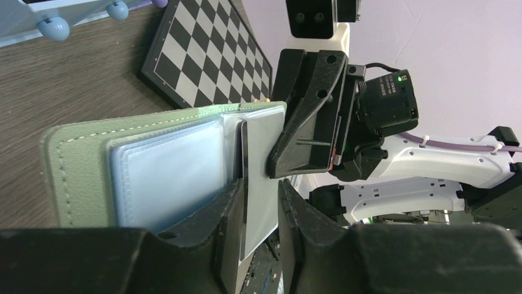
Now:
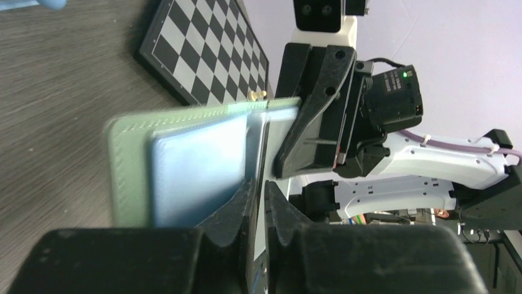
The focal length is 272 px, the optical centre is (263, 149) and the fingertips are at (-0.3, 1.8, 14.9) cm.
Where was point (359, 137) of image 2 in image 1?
[356, 141]
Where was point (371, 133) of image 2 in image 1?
[368, 136]
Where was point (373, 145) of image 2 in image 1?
[370, 148]
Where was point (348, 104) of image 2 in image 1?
[341, 106]
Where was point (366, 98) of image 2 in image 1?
[361, 101]
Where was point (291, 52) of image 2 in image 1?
[286, 58]
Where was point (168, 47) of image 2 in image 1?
[170, 63]
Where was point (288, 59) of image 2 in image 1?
[283, 64]
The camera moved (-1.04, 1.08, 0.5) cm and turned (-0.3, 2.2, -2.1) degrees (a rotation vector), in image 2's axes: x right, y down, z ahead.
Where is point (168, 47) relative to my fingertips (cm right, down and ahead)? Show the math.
In image 1: (170, 63)
Lens distortion: small
With the camera's turn undone = (170, 63) rotated by (0.3, -2.2, 2.1) degrees = (161, 57)
Parallax in y = 57 - 47 = 10 px
Pixels from centre = 57 - 149 = -92 px
Depth = (focal length · move down - pixels from centre · move ahead) / parallax = (272 · 1.08 - (-92) · 0.5) / 10 = (293.76 - (-46)) / 10 = 339.76 / 10 = 34.0 cm
Right of the camera ≈ -12.0 cm
Down from the camera ≈ -12.9 cm
Offset = (right, down, depth) - fingertips = (-12.0, -12.9, 34.0) - (-0.3, 1.8, 14.9) = (-11.7, -14.7, 19.1) cm
Would closing now pinch that exact spot? no
